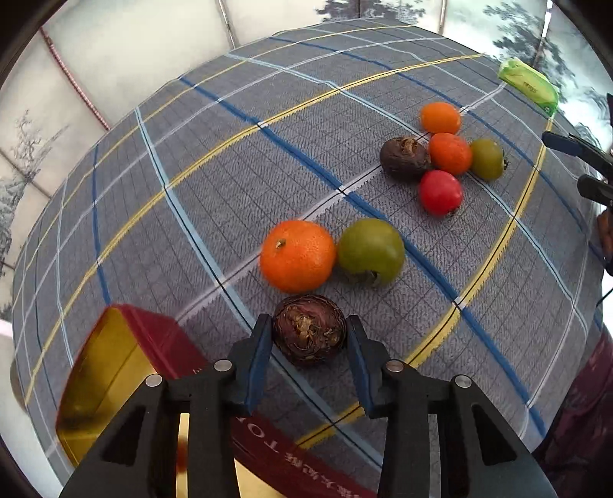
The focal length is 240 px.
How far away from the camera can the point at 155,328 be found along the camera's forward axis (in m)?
0.105

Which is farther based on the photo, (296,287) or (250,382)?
(296,287)

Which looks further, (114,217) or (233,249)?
(114,217)

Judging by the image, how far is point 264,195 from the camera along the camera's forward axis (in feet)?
0.535

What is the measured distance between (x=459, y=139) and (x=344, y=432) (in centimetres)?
21.1

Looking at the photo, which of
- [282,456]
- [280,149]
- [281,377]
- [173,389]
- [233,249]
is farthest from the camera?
[280,149]

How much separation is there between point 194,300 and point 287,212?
3.38 inches

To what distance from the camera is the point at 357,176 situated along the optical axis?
0.527 feet

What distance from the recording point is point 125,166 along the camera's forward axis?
0.211 m

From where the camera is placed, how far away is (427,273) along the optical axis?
130 millimetres

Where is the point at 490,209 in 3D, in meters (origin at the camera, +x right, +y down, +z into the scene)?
(0.145, -0.039, 0.141)

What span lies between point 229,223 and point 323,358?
109 mm

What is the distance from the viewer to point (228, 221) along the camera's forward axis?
0.159 meters

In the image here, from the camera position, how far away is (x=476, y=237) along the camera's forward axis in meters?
0.135

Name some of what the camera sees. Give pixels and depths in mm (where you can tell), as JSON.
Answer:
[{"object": "green packet", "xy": [529, 85]}, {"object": "red fruit", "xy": [439, 192], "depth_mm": 125}, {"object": "dark brown wrinkled fruit", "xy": [308, 336], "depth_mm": 103}, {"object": "green fruit", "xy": [370, 251], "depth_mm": 110}]

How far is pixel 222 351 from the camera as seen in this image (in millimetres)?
127

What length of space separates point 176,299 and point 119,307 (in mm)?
50

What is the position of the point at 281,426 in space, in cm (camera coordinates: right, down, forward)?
(-1.5, 9.5, 10.8)
